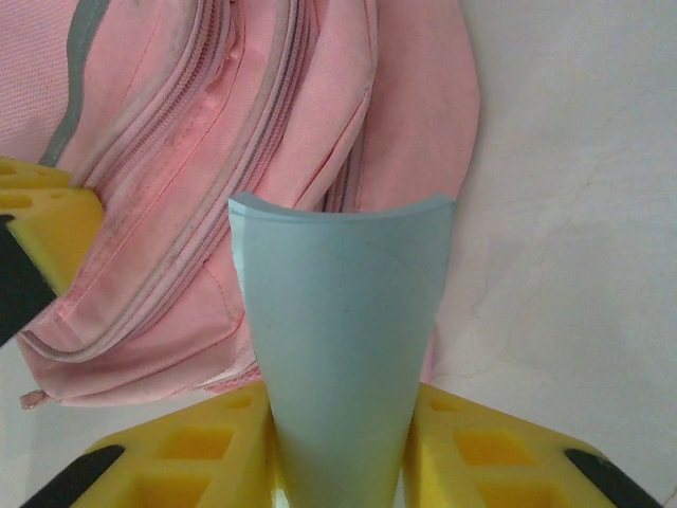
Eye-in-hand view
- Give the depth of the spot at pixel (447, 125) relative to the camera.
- About 185 mm.
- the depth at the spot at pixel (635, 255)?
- About 168 mm.
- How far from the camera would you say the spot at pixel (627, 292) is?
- About 169 mm.
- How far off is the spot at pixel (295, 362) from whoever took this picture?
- About 66 mm.
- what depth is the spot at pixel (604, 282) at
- About 173 mm.
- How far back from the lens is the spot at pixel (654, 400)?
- About 165 mm.
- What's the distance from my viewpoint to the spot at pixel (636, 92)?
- About 168 mm.
